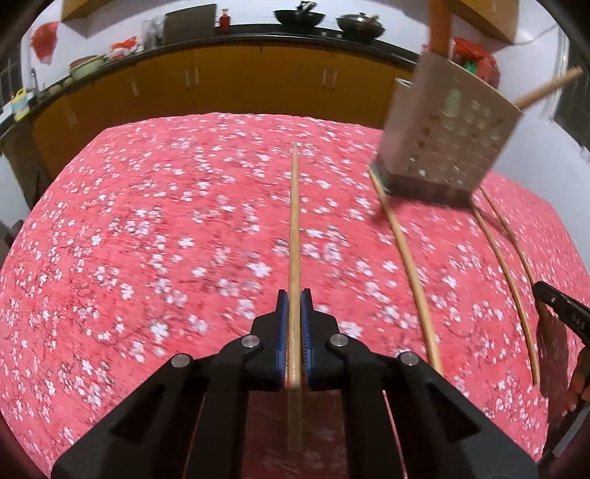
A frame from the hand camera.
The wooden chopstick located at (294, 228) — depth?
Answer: The distance between the lens and the wooden chopstick located at (294, 228) is 158 mm.
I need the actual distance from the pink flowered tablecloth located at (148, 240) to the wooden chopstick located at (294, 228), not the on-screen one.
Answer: The real-world distance between the pink flowered tablecloth located at (148, 240) and the wooden chopstick located at (294, 228) is approximately 109 mm.
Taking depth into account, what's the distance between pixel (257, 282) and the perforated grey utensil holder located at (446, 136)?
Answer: The direct distance between pixel (257, 282) and the perforated grey utensil holder located at (446, 136) works out to 194 mm.
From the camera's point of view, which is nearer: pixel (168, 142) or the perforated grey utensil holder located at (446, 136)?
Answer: Comparing pixel (168, 142) with the perforated grey utensil holder located at (446, 136), the nearer to the camera is the perforated grey utensil holder located at (446, 136).
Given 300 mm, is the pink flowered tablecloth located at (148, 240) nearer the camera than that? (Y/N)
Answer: Y
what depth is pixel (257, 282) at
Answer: Measured from the camera, pixel (257, 282) is 134 mm away.
